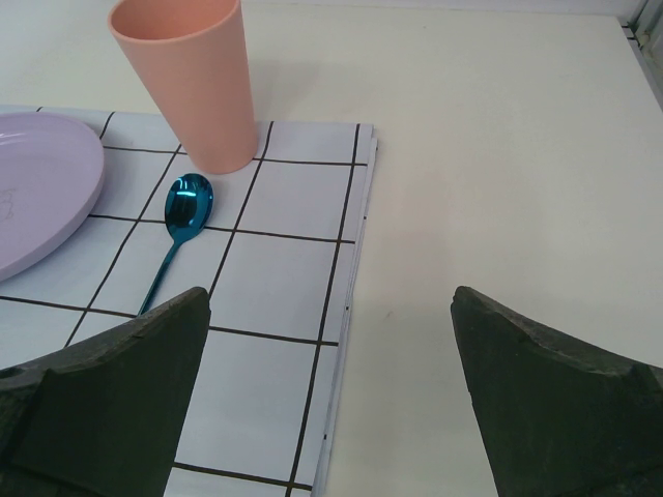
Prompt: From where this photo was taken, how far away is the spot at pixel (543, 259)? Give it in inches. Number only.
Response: 11.6

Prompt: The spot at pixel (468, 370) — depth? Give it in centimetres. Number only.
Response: 13.2

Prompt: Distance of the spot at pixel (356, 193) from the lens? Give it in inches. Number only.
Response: 13.3

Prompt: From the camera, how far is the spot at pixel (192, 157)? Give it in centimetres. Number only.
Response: 34.6

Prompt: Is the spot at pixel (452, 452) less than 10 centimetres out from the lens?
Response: No

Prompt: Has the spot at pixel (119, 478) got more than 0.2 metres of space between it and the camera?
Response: No

